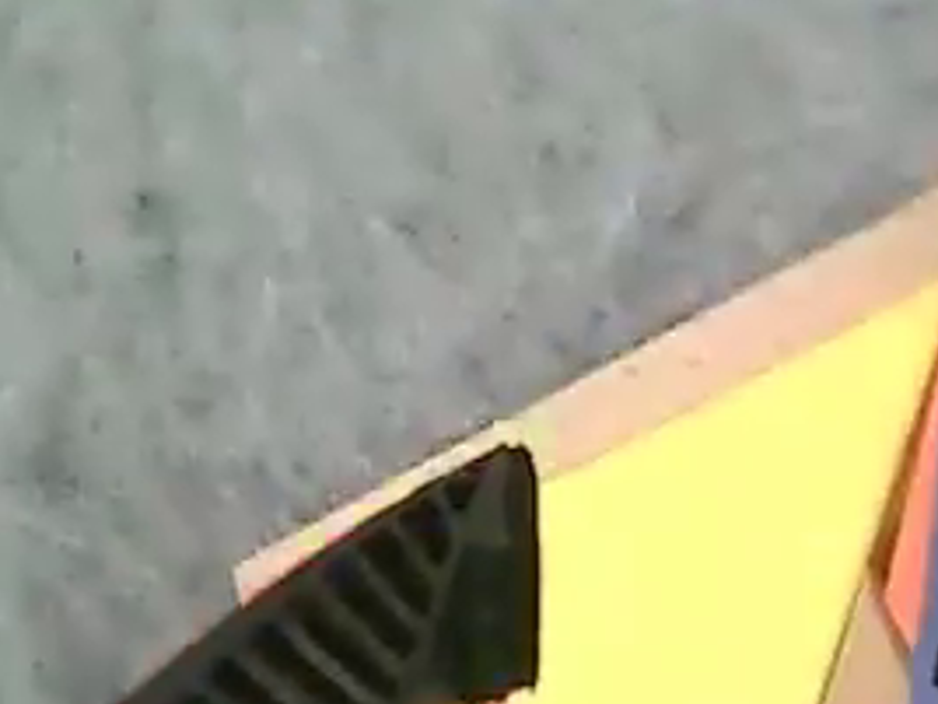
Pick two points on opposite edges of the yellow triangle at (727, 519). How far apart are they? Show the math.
Actual size ≈ 3.8 cm
Opposite edges: (582, 470), (864, 566)
Size in pixels = √((864 − 582)² + (566 − 470)²) = 298 px
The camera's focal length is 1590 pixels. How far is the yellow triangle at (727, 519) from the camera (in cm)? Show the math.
Depth = focal length × actual size / size in pixels = 1590 × 3.8 / 298 = 20.3 cm
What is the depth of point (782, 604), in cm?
18.9
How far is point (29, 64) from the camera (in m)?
0.28
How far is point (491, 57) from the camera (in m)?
0.23
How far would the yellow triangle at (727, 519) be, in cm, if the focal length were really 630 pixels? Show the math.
Depth = focal length × actual size / size in pixels = 630 × 3.8 / 298 = 8.0 cm
